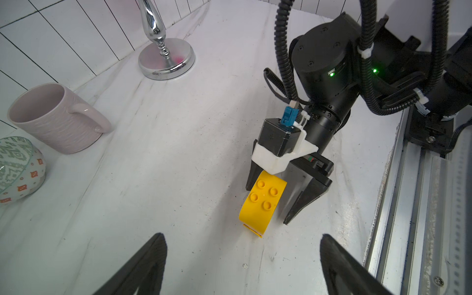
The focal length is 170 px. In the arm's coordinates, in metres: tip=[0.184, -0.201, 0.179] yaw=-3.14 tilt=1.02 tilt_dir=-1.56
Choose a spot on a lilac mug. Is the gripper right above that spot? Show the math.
Lilac mug: at (46, 122)
Going straight down, the gripper lands at: (247, 251)
Gap right in the picture ~ -0.325 m
Gap up in the picture ~ 0.171 m
Picture right, in the arm's axes = (cos(yaw), sin(yaw)) = (cos(-3.14), sin(-3.14)) = (-1.000, -0.002)
Picture up, in the arm's axes = (-sin(yaw), cos(yaw)) = (0.002, -1.000)
Move = gap right * picture right + gap up * picture up = -0.325 * (-1.000, -0.002) + 0.171 * (0.002, -1.000) = (0.325, -0.170) m
Goal = tip + move = (0.184, -0.201) + (0.325, -0.170) = (0.509, -0.371) m
Distance to move = sqrt(0.325**2 + (-0.170)**2) = 0.367 m
Lined up (within 0.02 m)? 0.367 >= 0.02, so no
